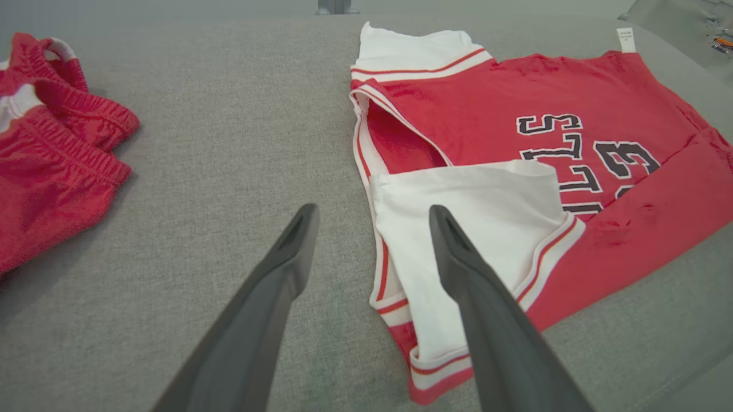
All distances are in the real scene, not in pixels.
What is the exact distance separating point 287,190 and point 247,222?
3.6 cm

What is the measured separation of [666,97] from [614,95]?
0.079 m

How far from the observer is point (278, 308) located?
0.070m

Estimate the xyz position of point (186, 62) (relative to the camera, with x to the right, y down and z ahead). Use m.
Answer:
(-0.177, -0.133, 0.269)

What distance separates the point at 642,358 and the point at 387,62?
0.318 meters

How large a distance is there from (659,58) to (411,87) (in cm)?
46.0

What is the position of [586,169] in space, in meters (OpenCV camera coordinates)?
(0.191, -0.023, 0.236)

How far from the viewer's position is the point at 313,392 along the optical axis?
151 mm

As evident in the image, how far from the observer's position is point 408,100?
0.828ft

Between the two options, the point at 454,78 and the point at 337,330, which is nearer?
the point at 337,330

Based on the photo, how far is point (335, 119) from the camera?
24.3 centimetres

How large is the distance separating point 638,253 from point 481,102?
0.175 meters

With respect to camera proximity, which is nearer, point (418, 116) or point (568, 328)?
point (568, 328)

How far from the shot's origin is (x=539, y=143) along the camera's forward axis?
9.49 inches

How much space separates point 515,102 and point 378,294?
22.6 centimetres

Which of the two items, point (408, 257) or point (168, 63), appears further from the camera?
point (168, 63)

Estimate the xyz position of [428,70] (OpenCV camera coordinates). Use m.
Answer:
(0.061, -0.124, 0.274)

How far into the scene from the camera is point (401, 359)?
0.164 meters

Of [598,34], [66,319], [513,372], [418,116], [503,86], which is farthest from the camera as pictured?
[598,34]

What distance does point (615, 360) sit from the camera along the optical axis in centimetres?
18.4

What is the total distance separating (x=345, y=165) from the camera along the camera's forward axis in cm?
21.9

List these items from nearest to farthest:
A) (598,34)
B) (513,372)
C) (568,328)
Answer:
(513,372) → (568,328) → (598,34)

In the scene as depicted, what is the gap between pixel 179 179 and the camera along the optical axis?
7.82 inches
